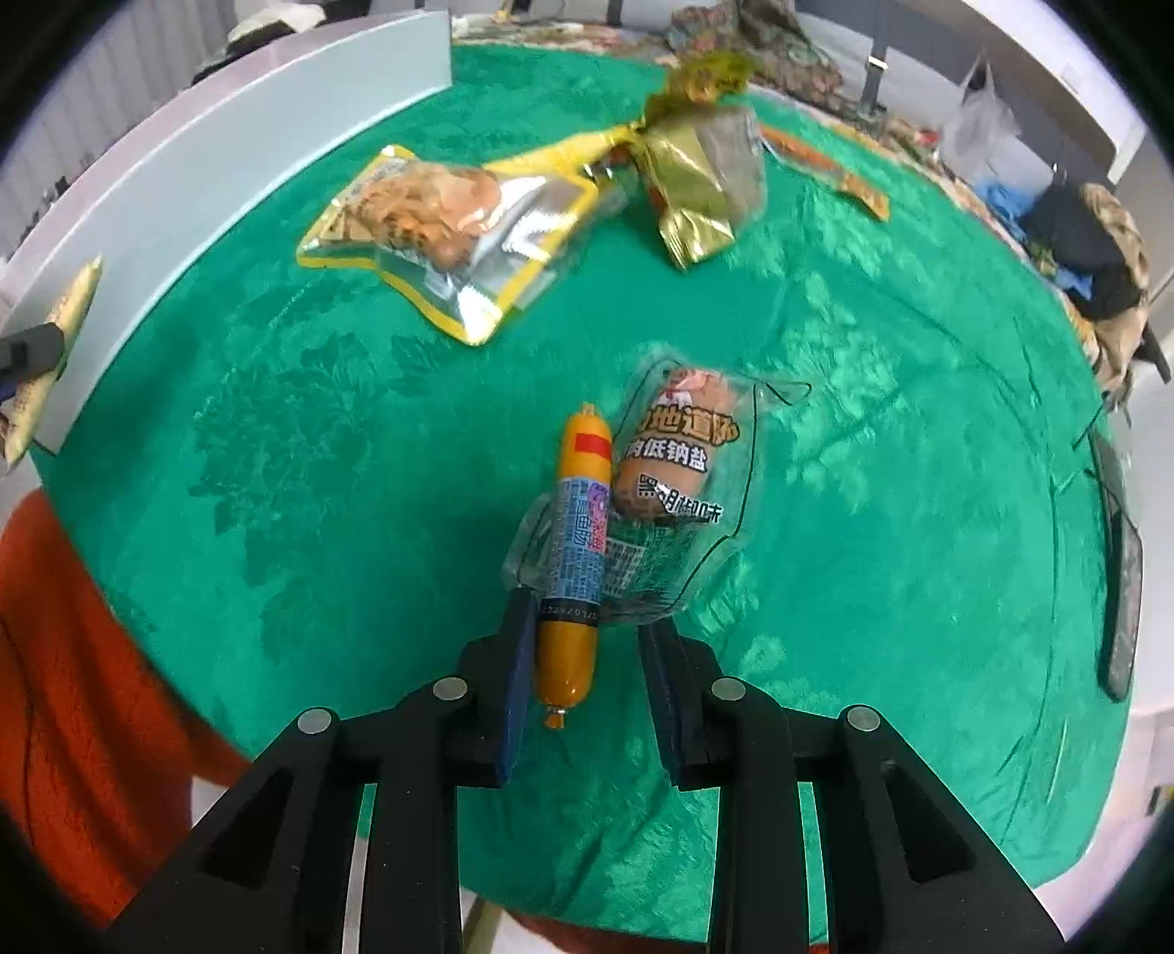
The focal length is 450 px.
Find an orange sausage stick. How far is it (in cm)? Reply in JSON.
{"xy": [569, 614], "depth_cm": 11.7}
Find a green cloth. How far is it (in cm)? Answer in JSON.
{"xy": [295, 485], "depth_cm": 15.4}
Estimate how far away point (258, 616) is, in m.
0.134
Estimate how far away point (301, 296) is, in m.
0.190
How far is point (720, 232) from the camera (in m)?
0.194
